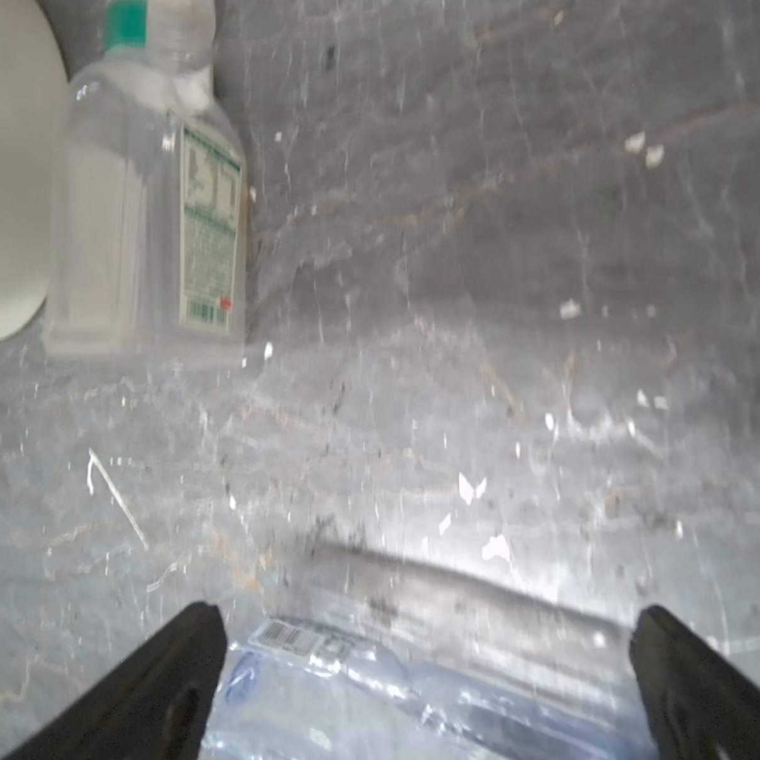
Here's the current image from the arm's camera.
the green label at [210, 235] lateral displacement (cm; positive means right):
-8.6
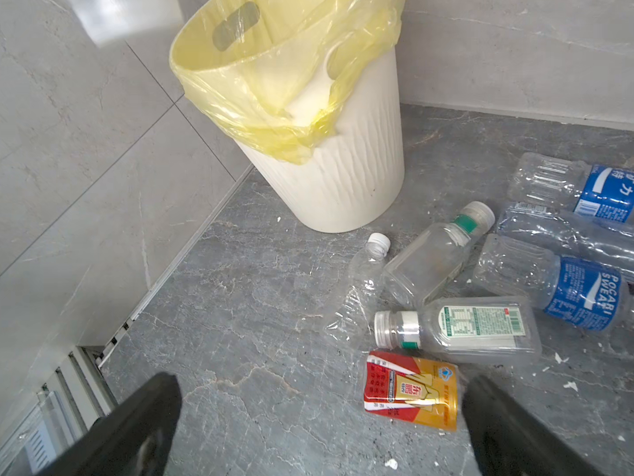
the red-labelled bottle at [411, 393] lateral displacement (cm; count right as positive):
9.2
